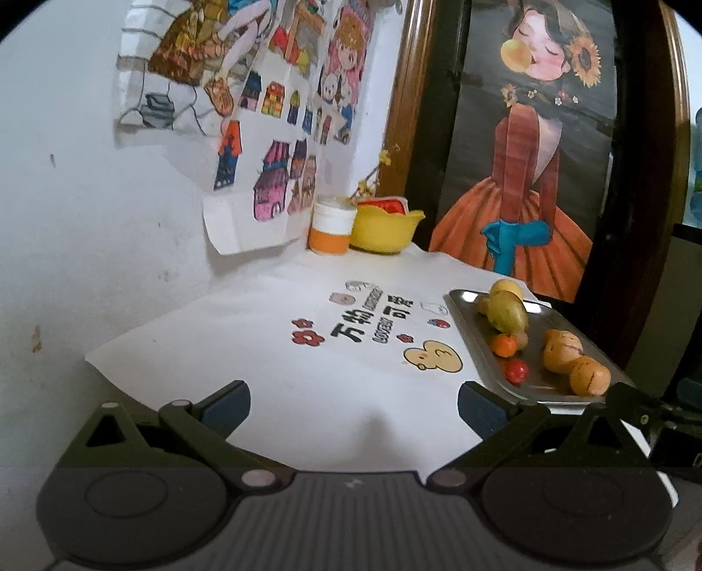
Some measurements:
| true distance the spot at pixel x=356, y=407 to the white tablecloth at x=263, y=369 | 0.077 m |
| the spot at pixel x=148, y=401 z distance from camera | 0.176 m |
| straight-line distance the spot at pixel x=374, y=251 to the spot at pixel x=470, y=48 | 0.825 m |
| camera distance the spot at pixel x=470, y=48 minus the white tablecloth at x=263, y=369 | 0.548 m |
